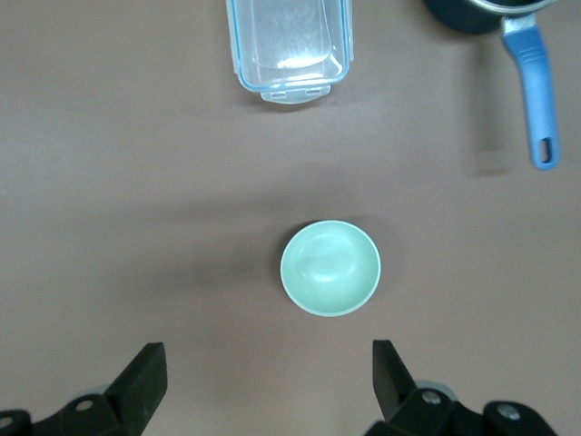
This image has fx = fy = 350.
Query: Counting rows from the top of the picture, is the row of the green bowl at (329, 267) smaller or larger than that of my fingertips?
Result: Smaller.
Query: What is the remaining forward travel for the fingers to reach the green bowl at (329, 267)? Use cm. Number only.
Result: 34.3
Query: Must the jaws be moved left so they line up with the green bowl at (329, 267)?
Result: No.
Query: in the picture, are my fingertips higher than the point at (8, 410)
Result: Yes.
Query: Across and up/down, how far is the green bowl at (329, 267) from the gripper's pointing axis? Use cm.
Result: right 6.7 / down 5.0
